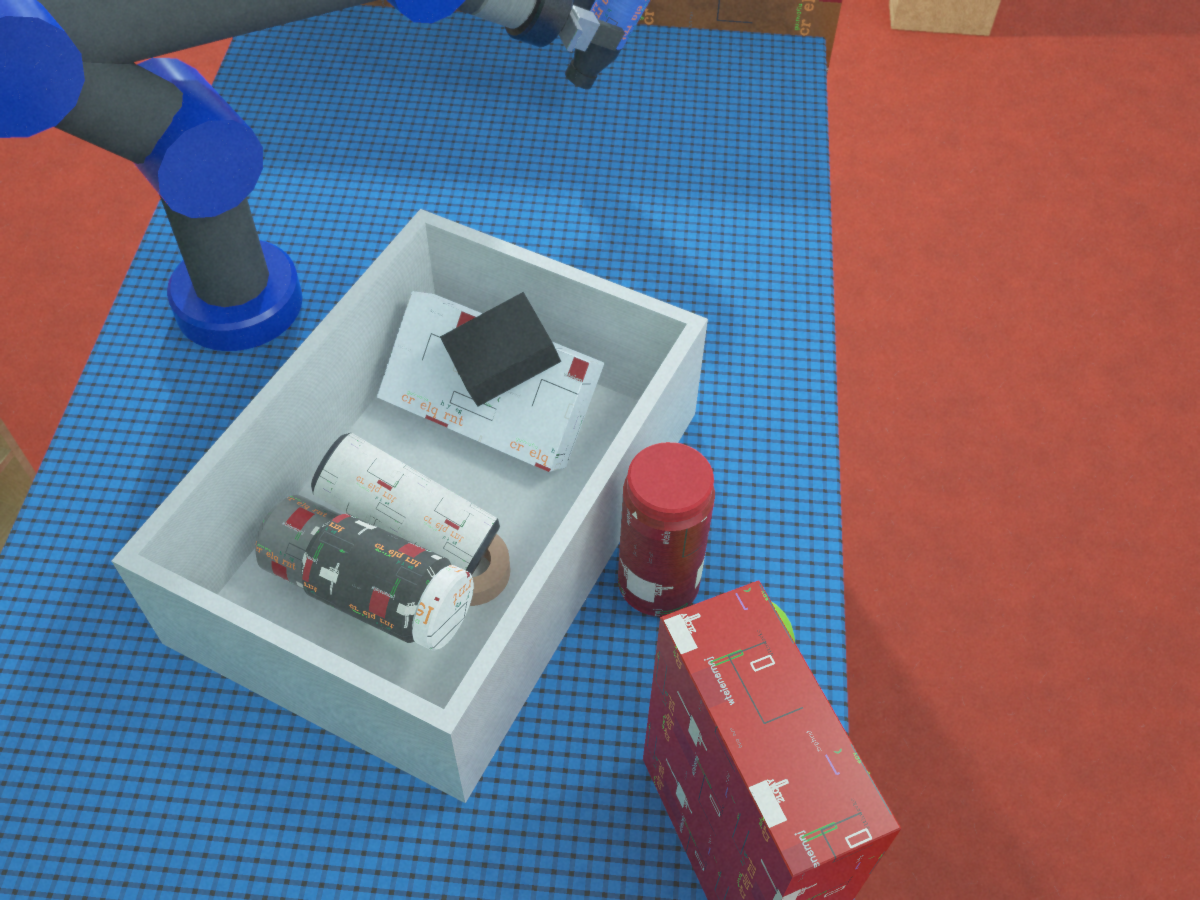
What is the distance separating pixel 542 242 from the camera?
1133 mm

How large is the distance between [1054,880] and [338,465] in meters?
1.202

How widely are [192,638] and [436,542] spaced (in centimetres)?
18.1

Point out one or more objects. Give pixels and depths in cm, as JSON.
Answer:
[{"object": "box", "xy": [500, 349], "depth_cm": 91.0}]

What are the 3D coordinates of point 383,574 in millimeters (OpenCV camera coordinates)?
(-142, 81, 778)

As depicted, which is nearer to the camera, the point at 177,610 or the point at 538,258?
the point at 177,610

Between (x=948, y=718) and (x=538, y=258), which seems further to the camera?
(x=948, y=718)

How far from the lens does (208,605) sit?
2.509 ft

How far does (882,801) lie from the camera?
603mm

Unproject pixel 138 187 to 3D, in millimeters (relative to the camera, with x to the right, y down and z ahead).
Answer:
(-899, -511, 2318)

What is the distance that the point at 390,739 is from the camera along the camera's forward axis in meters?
0.785

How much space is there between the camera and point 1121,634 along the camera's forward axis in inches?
70.23

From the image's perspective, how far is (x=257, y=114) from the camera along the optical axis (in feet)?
4.053

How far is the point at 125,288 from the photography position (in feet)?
3.571

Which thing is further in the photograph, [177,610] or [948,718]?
[948,718]

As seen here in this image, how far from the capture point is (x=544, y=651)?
2.796 ft

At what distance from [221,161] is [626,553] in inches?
16.79

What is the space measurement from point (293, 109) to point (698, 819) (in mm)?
862
